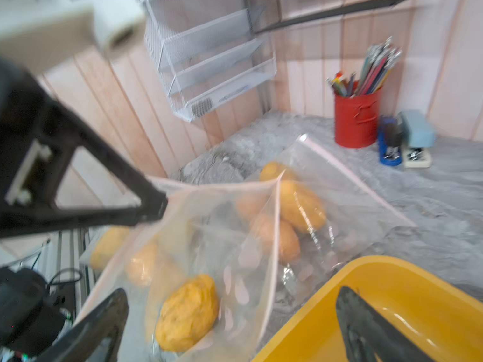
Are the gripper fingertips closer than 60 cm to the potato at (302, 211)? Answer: Yes.
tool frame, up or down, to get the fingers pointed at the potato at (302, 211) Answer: Down.
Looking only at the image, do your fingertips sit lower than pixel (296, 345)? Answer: No.
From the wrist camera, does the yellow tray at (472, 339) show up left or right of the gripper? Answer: Right.
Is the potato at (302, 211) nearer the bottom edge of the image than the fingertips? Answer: No.
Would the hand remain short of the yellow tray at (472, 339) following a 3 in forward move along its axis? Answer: No.
